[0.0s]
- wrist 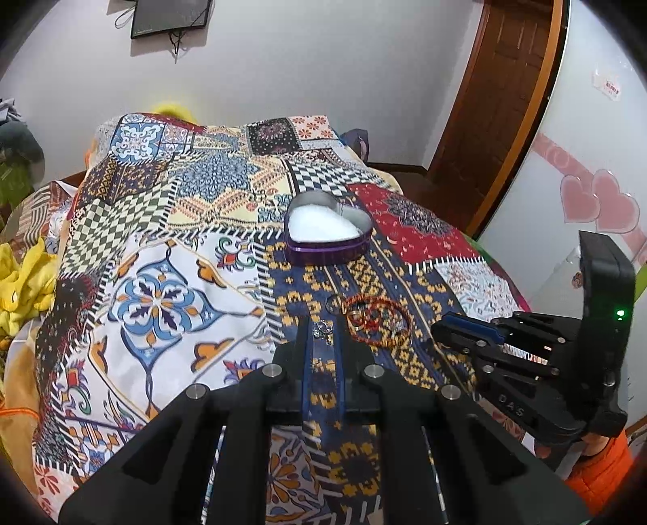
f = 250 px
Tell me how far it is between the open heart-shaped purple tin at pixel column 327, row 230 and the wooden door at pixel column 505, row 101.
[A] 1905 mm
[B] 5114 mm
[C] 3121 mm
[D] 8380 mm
[A]
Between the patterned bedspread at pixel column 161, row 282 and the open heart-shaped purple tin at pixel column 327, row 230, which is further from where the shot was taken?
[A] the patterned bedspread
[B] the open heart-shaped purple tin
[B]
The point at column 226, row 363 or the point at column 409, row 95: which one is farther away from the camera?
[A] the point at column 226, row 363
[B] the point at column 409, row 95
[B]
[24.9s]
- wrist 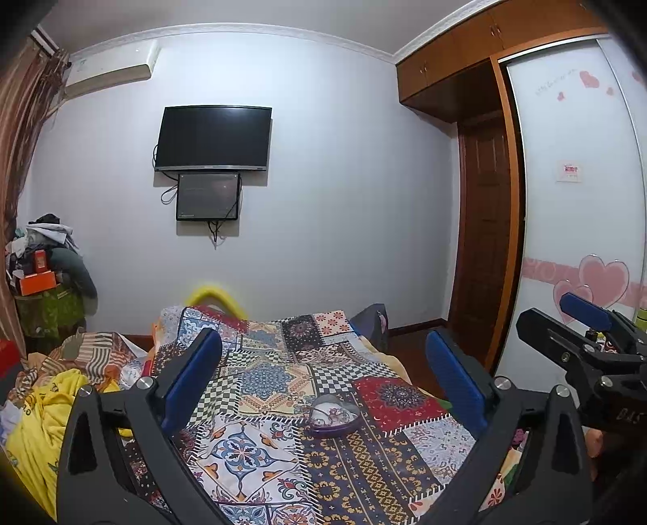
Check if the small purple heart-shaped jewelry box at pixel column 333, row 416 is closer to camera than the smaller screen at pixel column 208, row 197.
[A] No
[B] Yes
[B]
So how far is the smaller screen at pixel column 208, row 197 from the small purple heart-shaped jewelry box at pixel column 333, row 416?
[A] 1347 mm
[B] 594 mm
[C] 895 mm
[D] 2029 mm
[A]
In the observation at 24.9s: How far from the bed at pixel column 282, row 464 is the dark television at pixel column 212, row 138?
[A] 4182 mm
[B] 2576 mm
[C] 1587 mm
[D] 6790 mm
[C]
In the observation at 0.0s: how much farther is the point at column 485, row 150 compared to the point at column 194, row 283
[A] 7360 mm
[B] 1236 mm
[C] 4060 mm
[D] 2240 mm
[B]
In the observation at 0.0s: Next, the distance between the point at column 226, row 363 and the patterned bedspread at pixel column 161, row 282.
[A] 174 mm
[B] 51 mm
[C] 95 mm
[C]
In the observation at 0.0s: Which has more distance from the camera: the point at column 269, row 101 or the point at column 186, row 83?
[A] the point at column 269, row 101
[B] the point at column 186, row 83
[A]
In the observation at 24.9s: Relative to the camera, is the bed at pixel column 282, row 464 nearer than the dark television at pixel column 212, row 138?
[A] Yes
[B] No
[A]
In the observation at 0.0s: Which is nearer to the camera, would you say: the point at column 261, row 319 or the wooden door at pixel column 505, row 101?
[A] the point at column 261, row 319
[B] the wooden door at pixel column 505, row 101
[A]
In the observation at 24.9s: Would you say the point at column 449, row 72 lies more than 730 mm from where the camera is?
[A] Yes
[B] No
[A]
